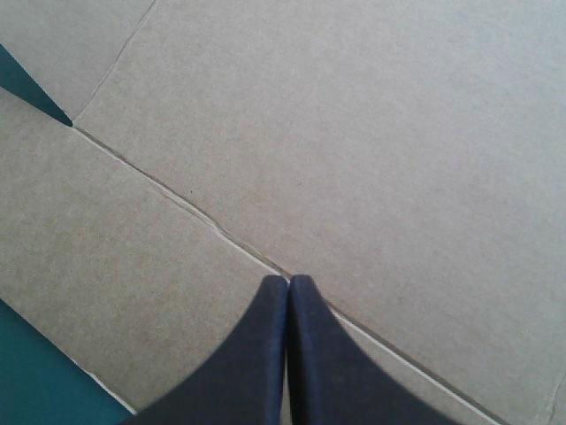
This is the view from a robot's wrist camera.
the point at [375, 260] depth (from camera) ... 23.3 cm
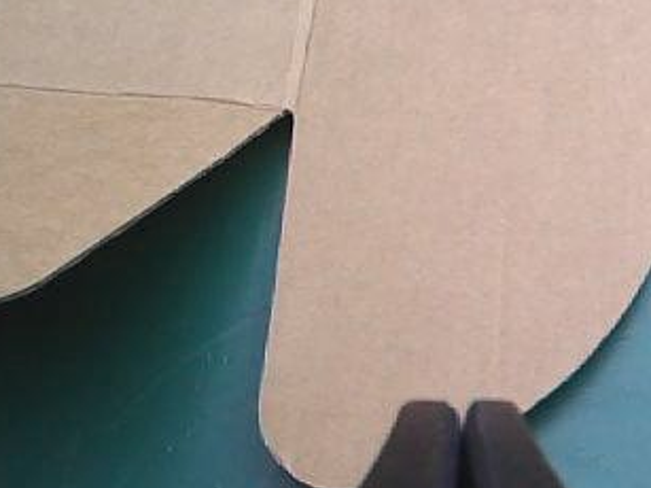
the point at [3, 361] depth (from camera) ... 25.6 cm
